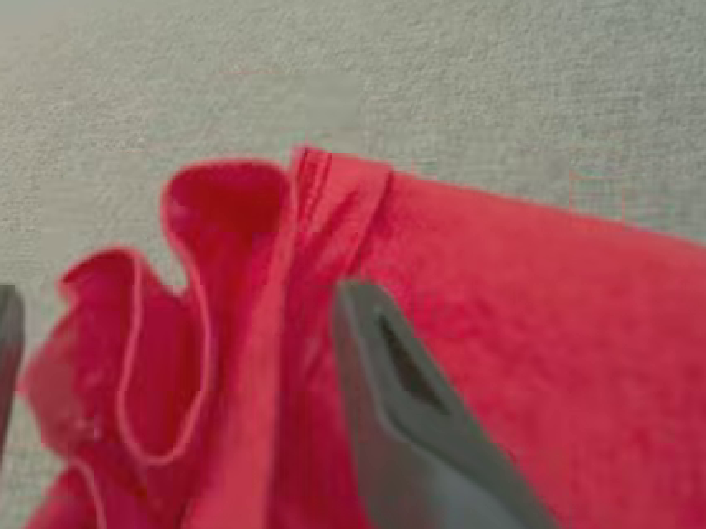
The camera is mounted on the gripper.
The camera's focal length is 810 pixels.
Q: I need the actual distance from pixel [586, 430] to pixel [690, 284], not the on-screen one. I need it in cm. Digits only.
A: 3.7
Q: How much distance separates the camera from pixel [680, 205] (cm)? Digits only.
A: 19.9
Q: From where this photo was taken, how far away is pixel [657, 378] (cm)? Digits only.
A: 16.1
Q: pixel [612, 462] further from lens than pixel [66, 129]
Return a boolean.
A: false
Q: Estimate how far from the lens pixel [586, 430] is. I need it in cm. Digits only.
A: 15.8
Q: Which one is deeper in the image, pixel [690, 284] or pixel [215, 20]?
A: pixel [215, 20]
